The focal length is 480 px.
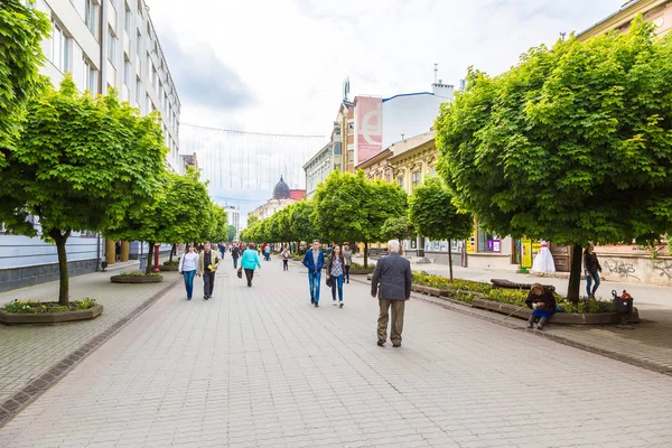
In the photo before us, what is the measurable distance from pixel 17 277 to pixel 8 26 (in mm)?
15149

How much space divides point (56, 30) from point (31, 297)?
11.4 meters

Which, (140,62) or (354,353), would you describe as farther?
(140,62)

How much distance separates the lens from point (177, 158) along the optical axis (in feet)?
203

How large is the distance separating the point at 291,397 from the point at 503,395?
2.32m

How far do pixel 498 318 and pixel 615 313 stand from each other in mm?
2280

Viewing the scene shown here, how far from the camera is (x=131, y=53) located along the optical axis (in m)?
31.9

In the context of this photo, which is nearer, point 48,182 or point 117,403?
point 117,403

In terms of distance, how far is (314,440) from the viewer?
4043 millimetres

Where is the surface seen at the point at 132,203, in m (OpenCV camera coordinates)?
(-4.42, -0.45, 10.50)

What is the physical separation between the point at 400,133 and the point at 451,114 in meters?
54.7

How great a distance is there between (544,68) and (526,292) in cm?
568

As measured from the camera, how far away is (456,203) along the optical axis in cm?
1168

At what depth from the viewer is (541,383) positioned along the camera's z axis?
19.1 feet

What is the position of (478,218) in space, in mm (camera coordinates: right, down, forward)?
(3382, -119, 11438)

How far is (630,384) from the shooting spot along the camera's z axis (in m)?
5.81

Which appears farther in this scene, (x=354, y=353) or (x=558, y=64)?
(x=558, y=64)

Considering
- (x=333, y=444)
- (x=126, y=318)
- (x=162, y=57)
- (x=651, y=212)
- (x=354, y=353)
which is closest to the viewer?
(x=333, y=444)

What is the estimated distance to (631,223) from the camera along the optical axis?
8.91m

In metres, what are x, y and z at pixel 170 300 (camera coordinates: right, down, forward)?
(-5.06, 2.35, 14.80)

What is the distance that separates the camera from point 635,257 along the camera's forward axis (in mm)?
20000

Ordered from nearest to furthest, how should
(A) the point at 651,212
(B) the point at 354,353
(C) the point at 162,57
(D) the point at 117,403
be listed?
(D) the point at 117,403
(B) the point at 354,353
(A) the point at 651,212
(C) the point at 162,57

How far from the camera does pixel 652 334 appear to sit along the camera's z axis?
29.0 ft
